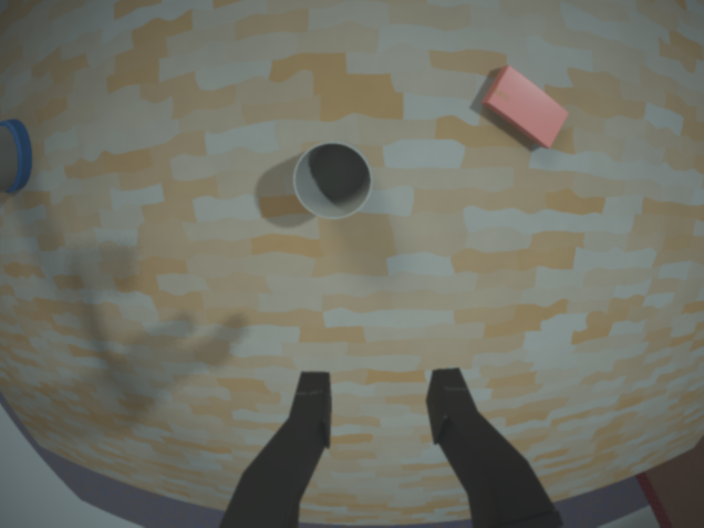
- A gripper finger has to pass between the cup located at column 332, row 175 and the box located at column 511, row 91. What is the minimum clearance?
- 10.0cm
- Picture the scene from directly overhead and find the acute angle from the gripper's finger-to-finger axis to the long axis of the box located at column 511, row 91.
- 28°
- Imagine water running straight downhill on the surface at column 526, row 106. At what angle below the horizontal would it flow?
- 0°
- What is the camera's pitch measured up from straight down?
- 24°
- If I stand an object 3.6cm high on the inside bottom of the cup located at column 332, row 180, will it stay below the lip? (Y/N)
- Y
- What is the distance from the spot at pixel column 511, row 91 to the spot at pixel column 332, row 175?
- 15.4cm
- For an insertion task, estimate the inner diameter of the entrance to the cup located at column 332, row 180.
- 4.8cm
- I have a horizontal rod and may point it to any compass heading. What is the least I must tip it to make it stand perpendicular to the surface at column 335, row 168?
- 90°
